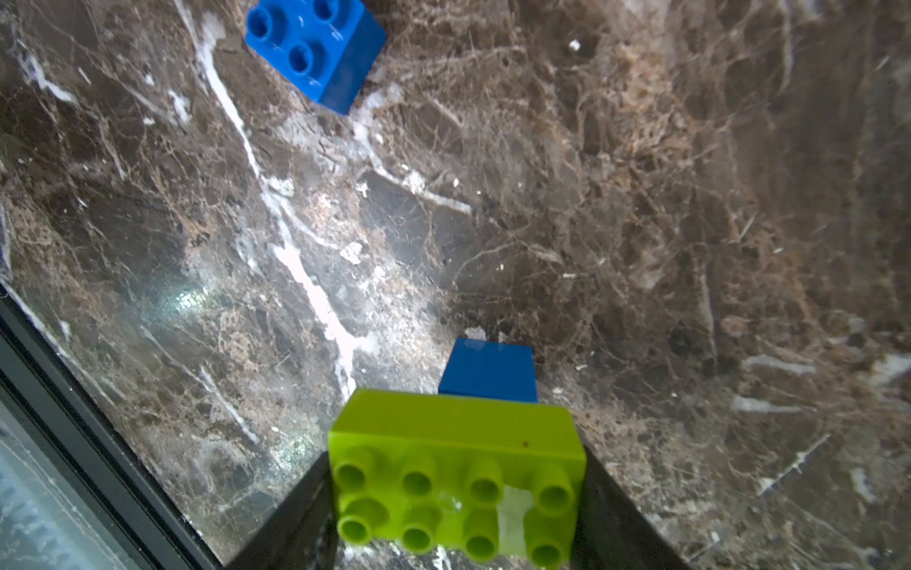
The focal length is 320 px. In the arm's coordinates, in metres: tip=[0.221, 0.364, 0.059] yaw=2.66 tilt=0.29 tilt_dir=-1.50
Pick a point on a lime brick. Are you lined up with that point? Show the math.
Lime brick: pixel (457, 471)
Spot straight below the gripper: (456, 465)
Offset right in the image ≈ 0.003 m
Offset up in the image ≈ 0.011 m
Image right, in the arm's axes = (cos(yaw), sin(yaw)) = (cos(2.66), sin(2.66)) = (-0.886, 0.463)
Image up, in the arm's axes = (-sin(yaw), cos(yaw)) = (-0.463, -0.886)
Move = offset right × image right + offset up × image up = 0.003 × (-0.886, 0.463) + 0.011 × (-0.463, -0.886) = (-0.008, -0.008) m
Goal = tip + move = (0.221, 0.364) + (-0.008, -0.008) = (0.213, 0.356) m
Distance to move = √((-0.008)² + (-0.008)²) = 0.011 m
Lined up (within 0.02 m)? 0.011 < 0.02, so yes
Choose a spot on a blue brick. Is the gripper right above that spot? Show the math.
Blue brick: pixel (488, 369)
Spot straight below the gripper: (456, 465)
Offset right in the image ≈ 0.008 m
Offset up in the image ≈ 0.017 m
Image right, in the arm's axes = (cos(yaw), sin(yaw)) = (cos(2.66), sin(2.66)) = (-0.886, 0.463)
Image up, in the arm's axes = (-sin(yaw), cos(yaw)) = (-0.463, -0.886)
Move = offset right × image right + offset up × image up = 0.008 × (-0.886, 0.463) + 0.017 × (-0.463, -0.886) = (-0.015, -0.011) m
Goal = tip + move = (0.221, 0.364) + (-0.015, -0.011) = (0.206, 0.353) m
Distance to move = √((-0.015)² + (-0.011)²) = 0.019 m
Lined up (within 0.02 m)? 0.019 < 0.02, so yes
